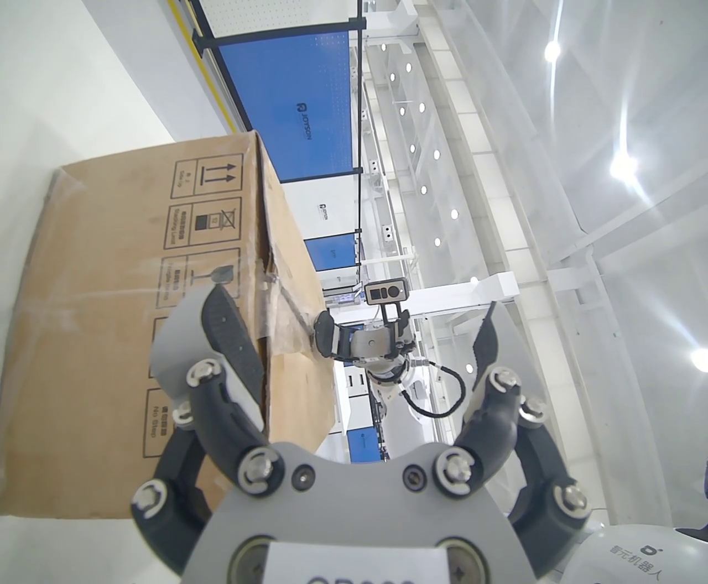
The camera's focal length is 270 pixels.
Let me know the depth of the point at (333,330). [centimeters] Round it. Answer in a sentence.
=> The range from the camera to the point at (333,330) is 36 cm.
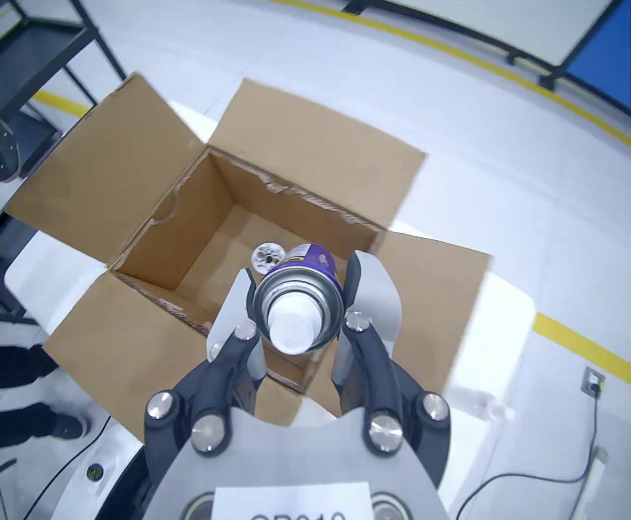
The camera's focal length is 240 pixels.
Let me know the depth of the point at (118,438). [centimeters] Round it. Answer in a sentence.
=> The range from the camera to the point at (118,438) is 61 cm.
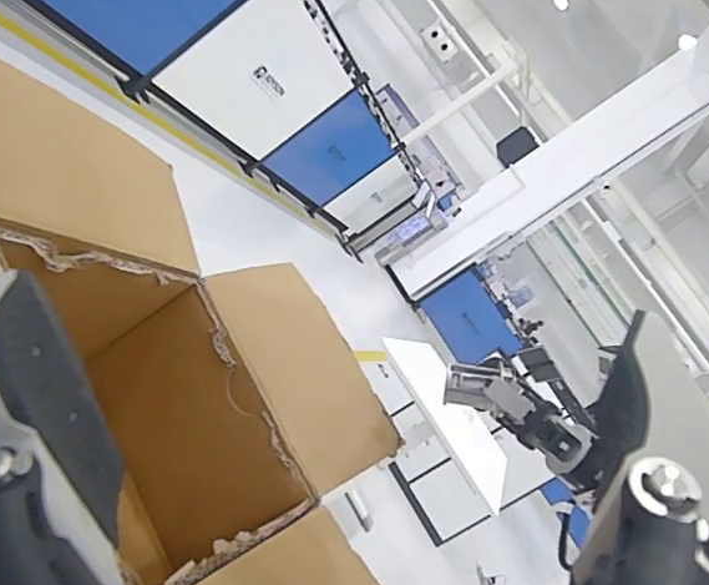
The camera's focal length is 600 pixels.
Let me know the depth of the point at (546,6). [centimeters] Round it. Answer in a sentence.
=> The range from the camera to the point at (546,6) is 647 cm.
